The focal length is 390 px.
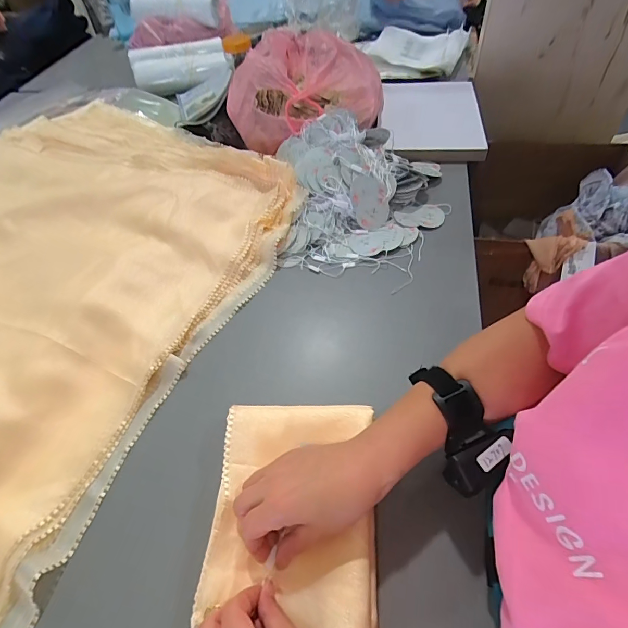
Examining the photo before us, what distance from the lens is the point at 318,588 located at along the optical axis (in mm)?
327

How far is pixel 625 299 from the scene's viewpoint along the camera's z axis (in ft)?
0.897

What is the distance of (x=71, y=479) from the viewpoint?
0.415 meters

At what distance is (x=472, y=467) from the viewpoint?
32.6 cm

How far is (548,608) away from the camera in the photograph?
0.234 m

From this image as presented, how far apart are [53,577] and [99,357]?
0.225 m

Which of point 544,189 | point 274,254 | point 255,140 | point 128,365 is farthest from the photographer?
point 544,189

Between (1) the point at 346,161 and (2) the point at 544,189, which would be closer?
(1) the point at 346,161

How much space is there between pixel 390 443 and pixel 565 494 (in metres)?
0.132

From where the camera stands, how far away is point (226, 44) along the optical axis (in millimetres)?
839

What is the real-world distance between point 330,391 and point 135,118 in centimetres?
74.5

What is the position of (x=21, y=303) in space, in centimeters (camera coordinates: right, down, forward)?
(-39.2, -1.4, 52.7)

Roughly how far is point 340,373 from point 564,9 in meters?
0.879

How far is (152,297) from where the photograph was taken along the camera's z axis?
54.1cm

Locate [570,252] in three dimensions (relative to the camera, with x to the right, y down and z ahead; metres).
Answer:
(0.457, -0.109, 0.699)

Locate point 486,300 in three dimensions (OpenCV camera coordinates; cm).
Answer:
(37.5, -2.9, 85.5)

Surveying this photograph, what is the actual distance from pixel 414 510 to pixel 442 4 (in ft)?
3.821

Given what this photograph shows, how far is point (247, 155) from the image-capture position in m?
0.664

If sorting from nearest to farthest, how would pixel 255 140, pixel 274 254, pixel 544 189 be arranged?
pixel 274 254 → pixel 255 140 → pixel 544 189

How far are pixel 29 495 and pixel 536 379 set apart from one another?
50.2cm

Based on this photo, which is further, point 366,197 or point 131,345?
point 366,197

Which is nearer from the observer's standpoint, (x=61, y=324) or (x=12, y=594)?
(x=12, y=594)

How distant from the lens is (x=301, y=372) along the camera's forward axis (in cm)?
96.8
